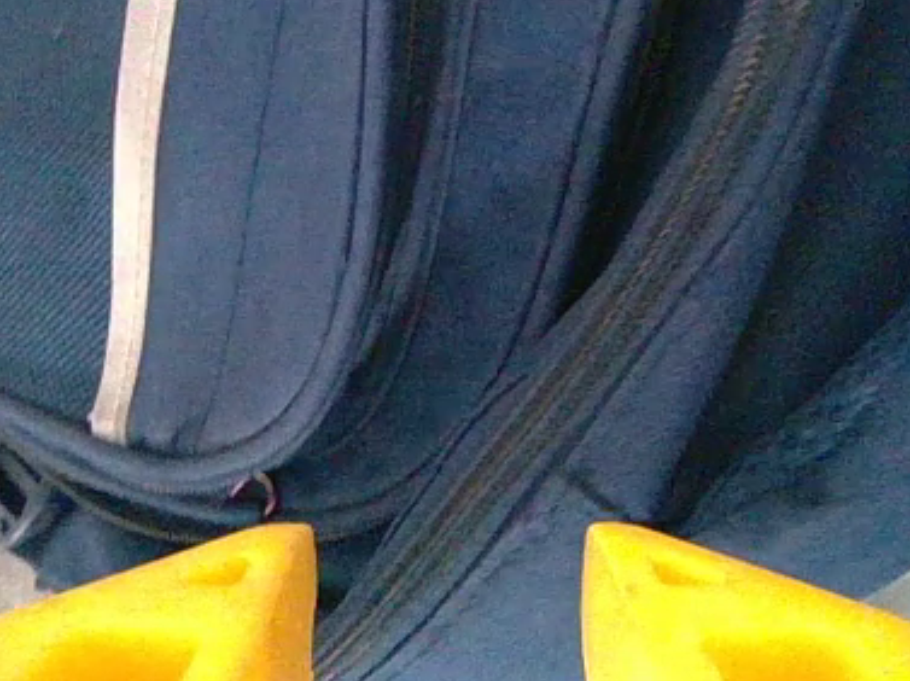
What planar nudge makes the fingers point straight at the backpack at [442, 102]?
0.001 m to the left and 0.019 m up

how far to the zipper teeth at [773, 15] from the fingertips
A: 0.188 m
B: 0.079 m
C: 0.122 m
B: 0.079 m

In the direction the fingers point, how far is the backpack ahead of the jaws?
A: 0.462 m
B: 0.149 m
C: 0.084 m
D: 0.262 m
C: 0.084 m

